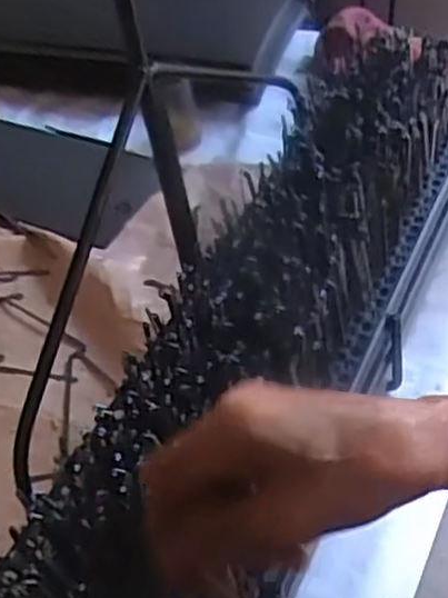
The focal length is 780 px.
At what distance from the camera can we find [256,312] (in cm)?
47.9

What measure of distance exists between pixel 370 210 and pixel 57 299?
0.321 m

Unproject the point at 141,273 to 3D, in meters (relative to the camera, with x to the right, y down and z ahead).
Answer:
(-0.072, -0.021, 0.724)

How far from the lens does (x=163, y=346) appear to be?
47.3 cm

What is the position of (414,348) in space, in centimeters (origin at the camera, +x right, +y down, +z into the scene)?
(14.9, 3.8, 60.6)

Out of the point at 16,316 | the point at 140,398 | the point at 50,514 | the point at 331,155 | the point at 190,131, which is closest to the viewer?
the point at 50,514

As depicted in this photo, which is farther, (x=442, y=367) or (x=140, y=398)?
(x=442, y=367)

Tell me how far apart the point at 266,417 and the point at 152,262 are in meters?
0.451

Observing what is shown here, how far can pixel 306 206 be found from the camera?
1.772 feet

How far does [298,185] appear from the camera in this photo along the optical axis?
558 mm

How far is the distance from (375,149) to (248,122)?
0.295 meters

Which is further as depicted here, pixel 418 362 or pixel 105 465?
pixel 418 362

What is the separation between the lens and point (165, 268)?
729 millimetres

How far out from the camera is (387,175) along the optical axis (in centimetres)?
57.5

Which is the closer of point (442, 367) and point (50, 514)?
point (50, 514)

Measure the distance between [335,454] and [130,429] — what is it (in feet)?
0.517

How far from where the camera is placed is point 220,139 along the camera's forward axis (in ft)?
2.845

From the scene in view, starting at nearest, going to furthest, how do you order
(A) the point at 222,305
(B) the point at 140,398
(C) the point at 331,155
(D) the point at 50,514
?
(D) the point at 50,514
(B) the point at 140,398
(A) the point at 222,305
(C) the point at 331,155

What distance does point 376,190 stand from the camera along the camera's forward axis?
0.551 metres

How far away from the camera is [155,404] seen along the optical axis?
0.436m

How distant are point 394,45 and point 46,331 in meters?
0.390

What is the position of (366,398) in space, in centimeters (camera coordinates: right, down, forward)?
(5.8, 4.0, 31.4)

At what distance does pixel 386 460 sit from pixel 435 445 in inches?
0.84
